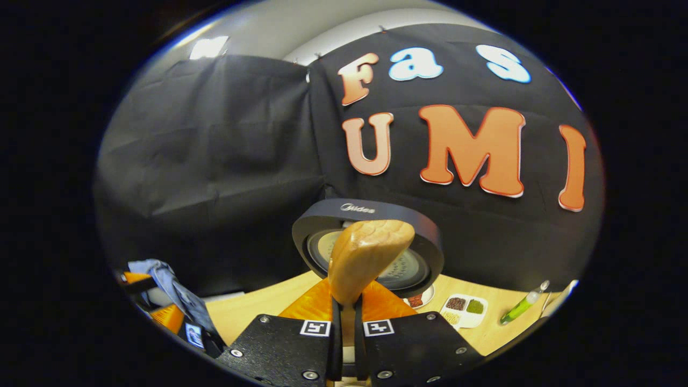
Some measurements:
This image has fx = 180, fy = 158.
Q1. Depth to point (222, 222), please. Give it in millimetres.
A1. Maybe 715 millimetres.

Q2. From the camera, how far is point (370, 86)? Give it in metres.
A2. 0.563 metres, roughly.

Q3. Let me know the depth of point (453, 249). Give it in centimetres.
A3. The camera is 50.1 centimetres from point (453, 249).

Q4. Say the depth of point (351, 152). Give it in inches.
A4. It's 29.5 inches away.

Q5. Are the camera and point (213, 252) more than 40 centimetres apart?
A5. yes

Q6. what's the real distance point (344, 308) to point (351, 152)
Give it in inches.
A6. That's roughly 28.6 inches.

